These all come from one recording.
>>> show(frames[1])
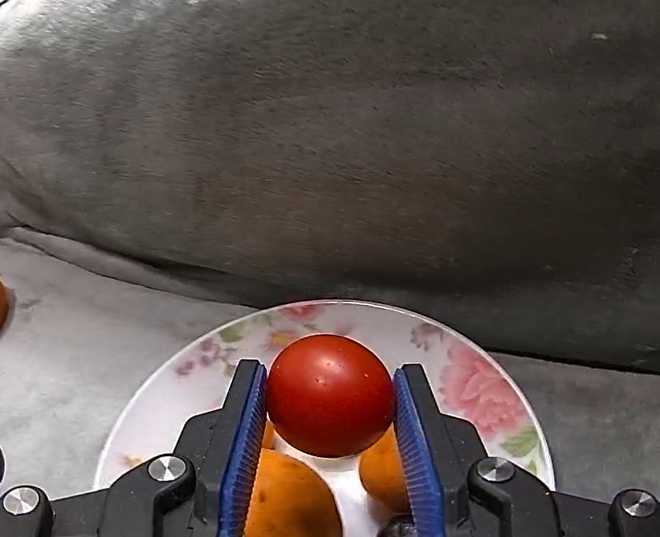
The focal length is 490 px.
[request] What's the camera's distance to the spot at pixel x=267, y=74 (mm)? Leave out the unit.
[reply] 162
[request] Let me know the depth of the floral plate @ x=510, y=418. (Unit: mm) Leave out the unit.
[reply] 172
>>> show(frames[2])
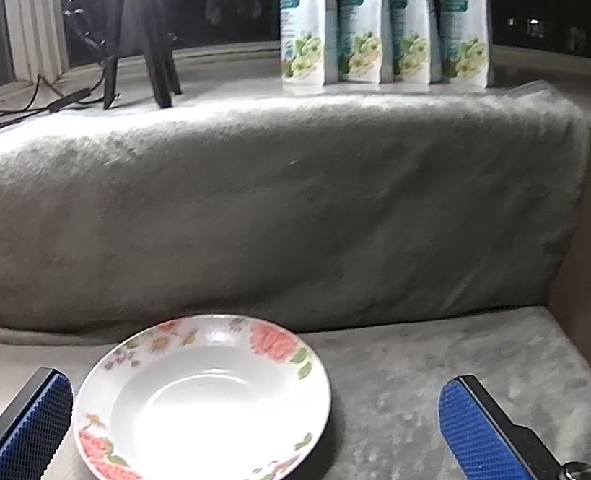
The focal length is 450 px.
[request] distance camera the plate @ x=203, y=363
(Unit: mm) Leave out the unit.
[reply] 339
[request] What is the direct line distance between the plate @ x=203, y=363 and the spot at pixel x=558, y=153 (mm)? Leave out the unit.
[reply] 342
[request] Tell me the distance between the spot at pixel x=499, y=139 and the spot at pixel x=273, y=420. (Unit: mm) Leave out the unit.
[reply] 272
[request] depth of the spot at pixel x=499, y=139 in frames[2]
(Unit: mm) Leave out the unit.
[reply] 321
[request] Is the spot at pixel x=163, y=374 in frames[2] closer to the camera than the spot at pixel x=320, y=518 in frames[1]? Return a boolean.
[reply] False
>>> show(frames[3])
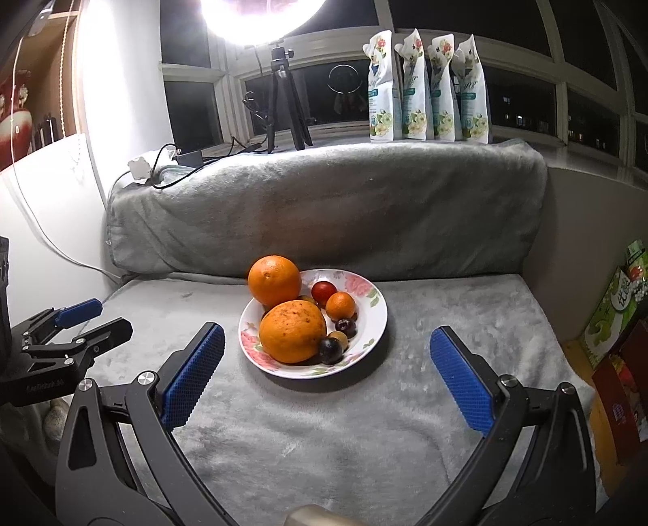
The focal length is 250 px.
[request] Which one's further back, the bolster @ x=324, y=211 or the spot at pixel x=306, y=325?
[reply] bolster @ x=324, y=211
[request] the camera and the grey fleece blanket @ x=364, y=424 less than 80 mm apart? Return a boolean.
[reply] False
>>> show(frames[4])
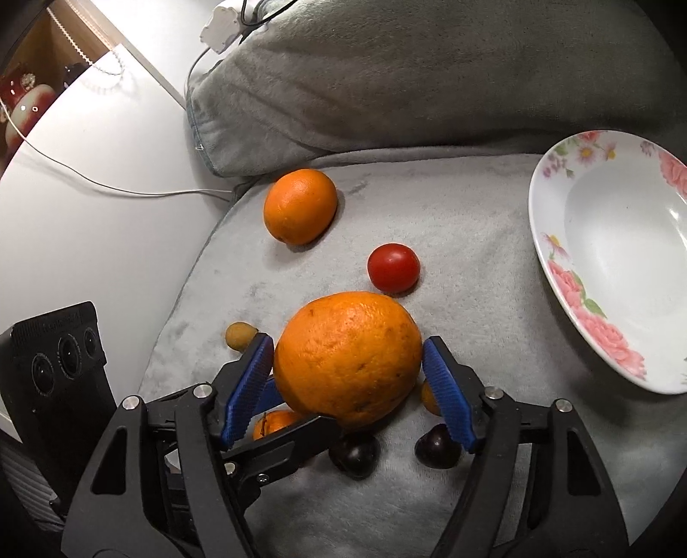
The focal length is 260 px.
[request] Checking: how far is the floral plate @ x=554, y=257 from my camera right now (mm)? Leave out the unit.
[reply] 101
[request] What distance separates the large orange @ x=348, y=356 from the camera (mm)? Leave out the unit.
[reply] 95
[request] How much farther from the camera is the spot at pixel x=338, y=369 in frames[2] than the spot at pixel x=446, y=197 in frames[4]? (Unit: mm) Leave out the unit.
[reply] 156
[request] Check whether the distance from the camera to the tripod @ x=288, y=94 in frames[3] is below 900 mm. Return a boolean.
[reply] True
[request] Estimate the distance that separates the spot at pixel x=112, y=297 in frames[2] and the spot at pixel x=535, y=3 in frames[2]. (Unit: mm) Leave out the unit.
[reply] 1231
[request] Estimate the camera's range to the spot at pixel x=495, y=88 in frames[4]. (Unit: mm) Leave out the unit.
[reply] 133
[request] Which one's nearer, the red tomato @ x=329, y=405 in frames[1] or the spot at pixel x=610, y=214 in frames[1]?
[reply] red tomato @ x=329, y=405 in frames[1]
